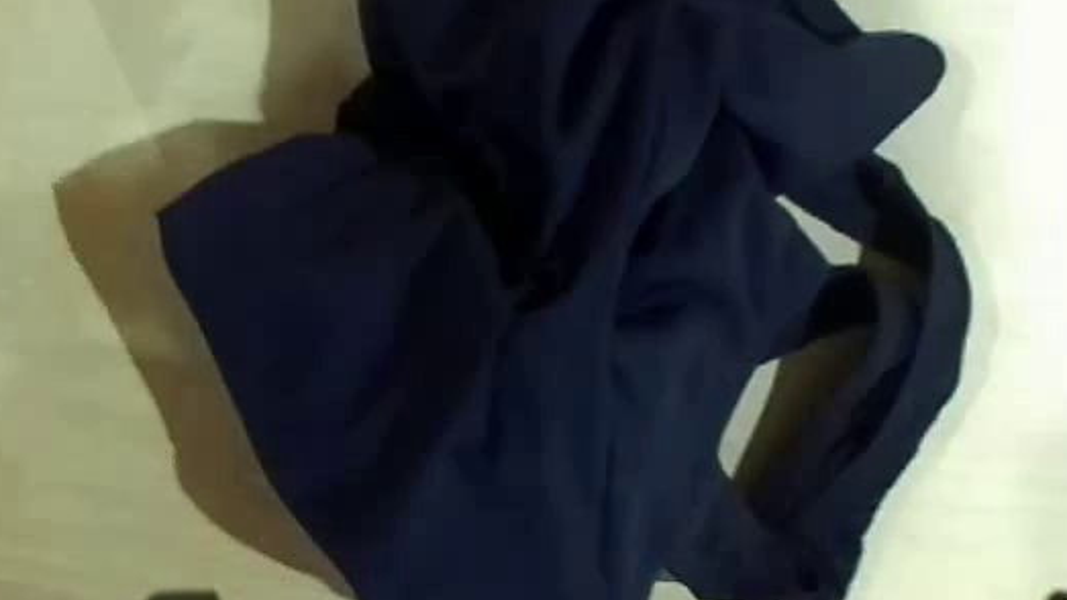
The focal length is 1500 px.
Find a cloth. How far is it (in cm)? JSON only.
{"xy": [494, 274], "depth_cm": 37.7}
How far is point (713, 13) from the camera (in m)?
0.376
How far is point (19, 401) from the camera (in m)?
0.534
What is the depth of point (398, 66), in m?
0.422
